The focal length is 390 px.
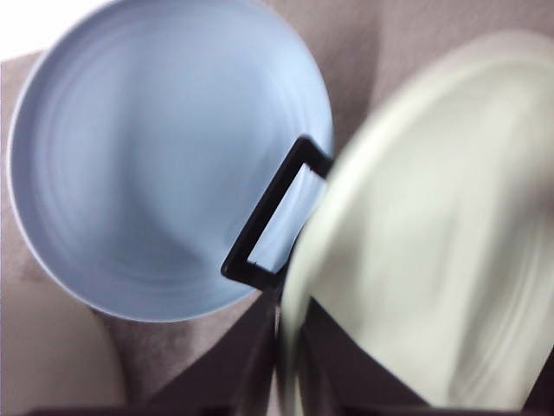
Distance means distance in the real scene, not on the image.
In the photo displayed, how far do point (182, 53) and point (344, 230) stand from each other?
0.162m

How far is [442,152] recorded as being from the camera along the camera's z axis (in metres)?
0.138

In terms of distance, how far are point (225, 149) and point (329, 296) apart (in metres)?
0.162

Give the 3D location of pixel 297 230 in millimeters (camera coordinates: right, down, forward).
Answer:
(10, 17, 290)

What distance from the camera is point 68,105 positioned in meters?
0.202

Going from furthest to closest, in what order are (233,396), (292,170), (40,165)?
(292,170) > (40,165) > (233,396)

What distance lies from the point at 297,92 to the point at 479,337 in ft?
0.579

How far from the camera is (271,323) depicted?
9.2cm

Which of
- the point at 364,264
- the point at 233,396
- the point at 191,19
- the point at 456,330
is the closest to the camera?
the point at 233,396

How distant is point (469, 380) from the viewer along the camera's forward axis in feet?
0.575

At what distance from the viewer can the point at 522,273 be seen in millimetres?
176

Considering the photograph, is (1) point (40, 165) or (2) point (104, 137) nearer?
(1) point (40, 165)

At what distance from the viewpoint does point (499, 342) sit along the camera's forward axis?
17.8 cm

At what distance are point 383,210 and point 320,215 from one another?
0.044 meters

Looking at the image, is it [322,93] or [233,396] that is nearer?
[233,396]

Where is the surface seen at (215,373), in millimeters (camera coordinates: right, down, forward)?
(-12, 29, 68)

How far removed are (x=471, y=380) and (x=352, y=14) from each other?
0.312m

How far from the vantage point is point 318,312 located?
0.094 metres

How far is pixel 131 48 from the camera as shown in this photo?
0.702 ft

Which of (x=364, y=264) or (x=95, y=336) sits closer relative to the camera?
(x=364, y=264)

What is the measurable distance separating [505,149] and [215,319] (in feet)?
0.811

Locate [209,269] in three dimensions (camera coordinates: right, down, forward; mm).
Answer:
(-54, 45, 283)

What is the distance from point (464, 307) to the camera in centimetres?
16.5
